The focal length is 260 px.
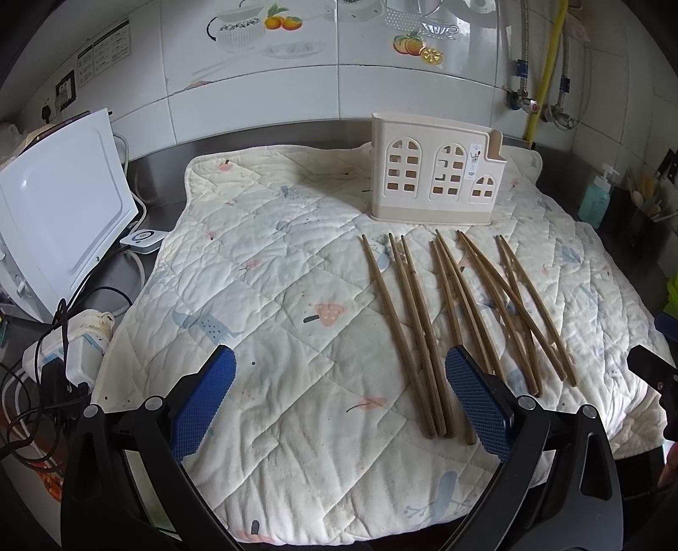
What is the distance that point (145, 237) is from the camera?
32.6cm

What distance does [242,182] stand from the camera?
442mm

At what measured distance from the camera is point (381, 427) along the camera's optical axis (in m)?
0.16

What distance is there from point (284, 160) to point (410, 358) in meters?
0.39

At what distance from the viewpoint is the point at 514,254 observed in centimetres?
30.4

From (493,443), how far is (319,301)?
20.3 centimetres

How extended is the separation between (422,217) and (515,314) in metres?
0.18

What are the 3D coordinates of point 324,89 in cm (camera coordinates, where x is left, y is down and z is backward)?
(3.0, -33.1, -38.4)

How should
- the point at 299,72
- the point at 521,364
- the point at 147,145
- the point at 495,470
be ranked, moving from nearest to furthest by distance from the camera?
the point at 495,470 < the point at 521,364 < the point at 299,72 < the point at 147,145

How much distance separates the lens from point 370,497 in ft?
0.40

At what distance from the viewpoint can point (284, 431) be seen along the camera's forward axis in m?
0.16

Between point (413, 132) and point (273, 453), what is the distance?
1.125ft

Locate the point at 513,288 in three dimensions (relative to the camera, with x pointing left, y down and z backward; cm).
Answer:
(-19.8, 1.6, -25.3)

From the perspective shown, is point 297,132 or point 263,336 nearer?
point 263,336

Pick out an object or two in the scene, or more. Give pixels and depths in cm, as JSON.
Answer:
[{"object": "quilted mat", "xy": [263, 296], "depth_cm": 25.3}, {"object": "cream holder", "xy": [432, 178], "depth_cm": 30.9}, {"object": "chopsticks", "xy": [451, 313], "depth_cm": 23.2}]

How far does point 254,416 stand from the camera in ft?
0.54

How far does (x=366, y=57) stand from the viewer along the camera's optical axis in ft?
1.13

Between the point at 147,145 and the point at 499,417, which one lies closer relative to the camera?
the point at 499,417
